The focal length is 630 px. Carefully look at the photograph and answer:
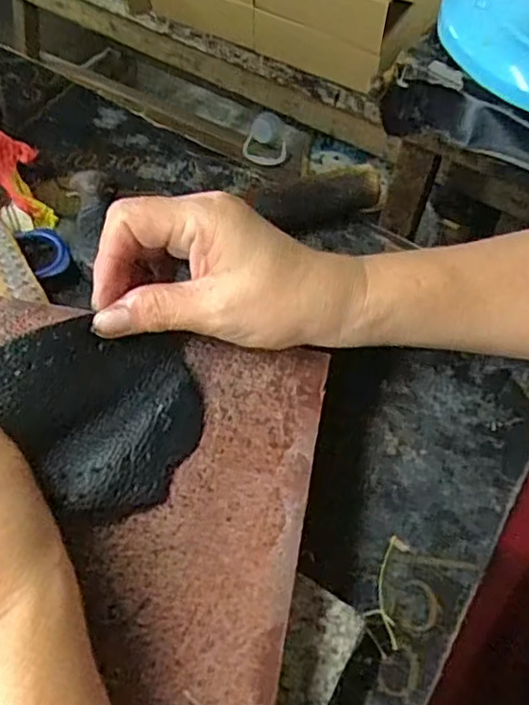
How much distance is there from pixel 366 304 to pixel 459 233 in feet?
2.658

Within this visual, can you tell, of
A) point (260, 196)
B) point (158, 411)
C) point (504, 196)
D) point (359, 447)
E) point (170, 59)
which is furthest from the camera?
point (170, 59)

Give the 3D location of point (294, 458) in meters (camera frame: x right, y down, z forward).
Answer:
(0.012, 0.043, 0.269)

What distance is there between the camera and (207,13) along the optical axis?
0.943 metres

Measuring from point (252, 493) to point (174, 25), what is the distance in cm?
98.6

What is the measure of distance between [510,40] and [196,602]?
1.876ft

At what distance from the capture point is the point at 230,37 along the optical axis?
3.124ft

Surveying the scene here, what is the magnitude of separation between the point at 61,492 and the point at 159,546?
44 mm

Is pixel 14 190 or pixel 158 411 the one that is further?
pixel 14 190

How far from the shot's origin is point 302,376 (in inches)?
11.35

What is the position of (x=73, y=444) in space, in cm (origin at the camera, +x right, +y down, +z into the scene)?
(-7.9, 3.7, 26.1)

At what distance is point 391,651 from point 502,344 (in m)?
0.145

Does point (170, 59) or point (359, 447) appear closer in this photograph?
point (359, 447)

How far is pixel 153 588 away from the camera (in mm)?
243

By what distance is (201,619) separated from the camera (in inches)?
9.37

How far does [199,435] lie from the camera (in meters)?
0.273

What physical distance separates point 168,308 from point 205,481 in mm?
73

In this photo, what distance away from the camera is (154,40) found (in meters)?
1.070

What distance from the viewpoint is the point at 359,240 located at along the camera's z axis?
0.378 m

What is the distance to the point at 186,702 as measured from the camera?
0.740ft

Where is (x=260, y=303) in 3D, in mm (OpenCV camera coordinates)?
(-2, -22, 265)

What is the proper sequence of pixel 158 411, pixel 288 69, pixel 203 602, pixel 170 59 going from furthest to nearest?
1. pixel 170 59
2. pixel 288 69
3. pixel 158 411
4. pixel 203 602

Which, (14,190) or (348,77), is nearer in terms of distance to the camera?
(14,190)
